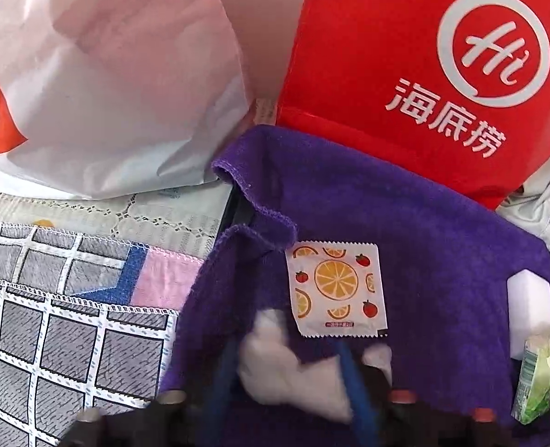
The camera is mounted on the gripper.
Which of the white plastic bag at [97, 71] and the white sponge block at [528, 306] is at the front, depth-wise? white plastic bag
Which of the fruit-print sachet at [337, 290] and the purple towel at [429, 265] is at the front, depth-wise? fruit-print sachet
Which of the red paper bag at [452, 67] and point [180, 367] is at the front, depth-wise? point [180, 367]
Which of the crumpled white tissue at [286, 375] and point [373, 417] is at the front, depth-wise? point [373, 417]
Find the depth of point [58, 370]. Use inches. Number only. 4.3
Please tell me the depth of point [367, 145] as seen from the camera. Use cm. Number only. 19.3
